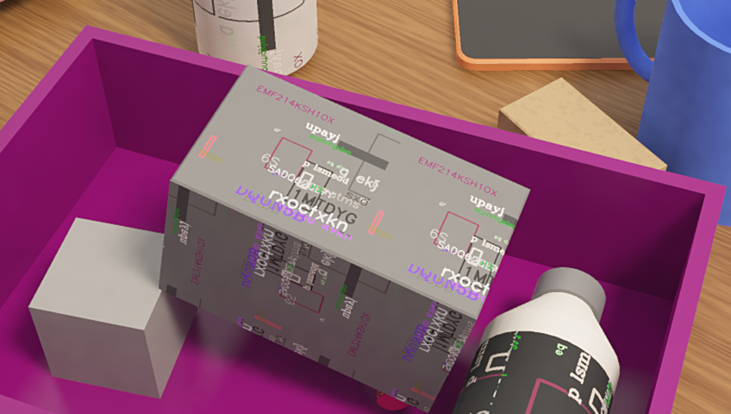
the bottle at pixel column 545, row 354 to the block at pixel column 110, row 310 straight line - 174 mm
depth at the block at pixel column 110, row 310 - 496 mm
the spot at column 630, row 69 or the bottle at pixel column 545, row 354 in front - the bottle at pixel column 545, row 354
